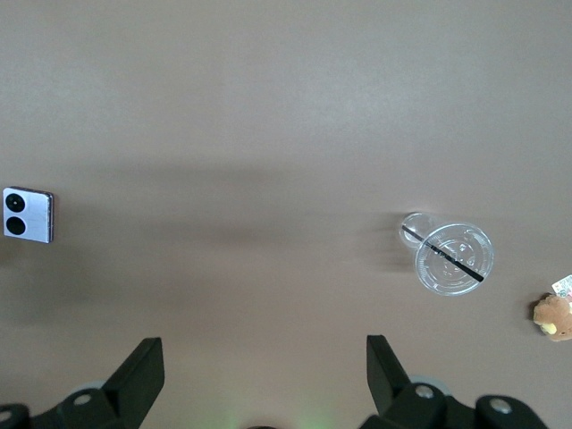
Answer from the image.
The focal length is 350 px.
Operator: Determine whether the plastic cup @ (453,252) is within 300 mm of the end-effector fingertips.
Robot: No.
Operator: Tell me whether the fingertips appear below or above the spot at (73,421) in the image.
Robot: Above.
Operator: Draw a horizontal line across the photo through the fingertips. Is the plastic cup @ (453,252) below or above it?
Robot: Above.
